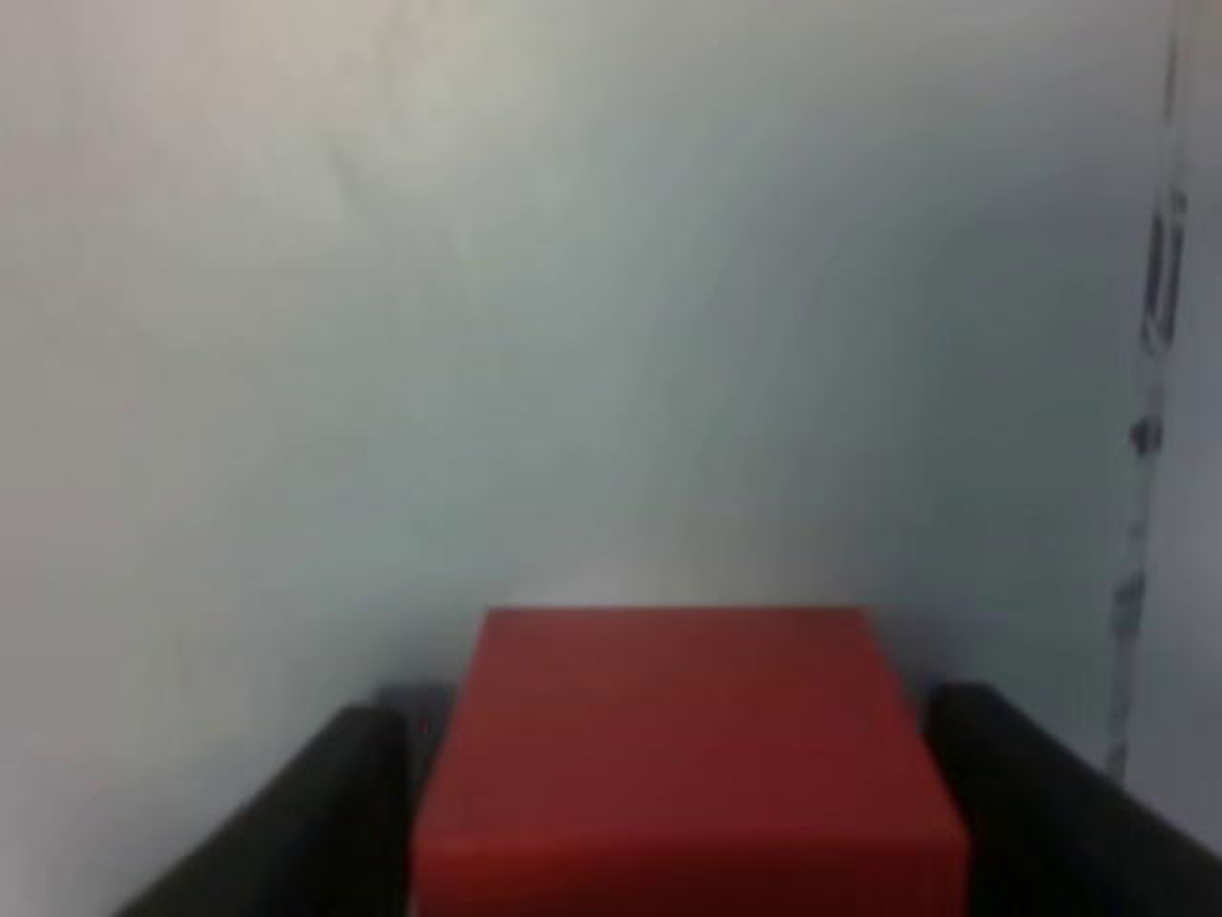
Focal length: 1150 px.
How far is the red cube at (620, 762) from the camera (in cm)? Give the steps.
Real span ≈ 4.1 cm
Endpoints: (438, 762), (930, 762)
Apparent span = 930 - 438 = 492 px
Depth = focal length * real span / apparent span = 1150 * 4.1 / 492 = 9.6 cm
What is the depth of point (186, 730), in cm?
12.6
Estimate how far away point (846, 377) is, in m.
0.12
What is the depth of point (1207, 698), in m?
0.13
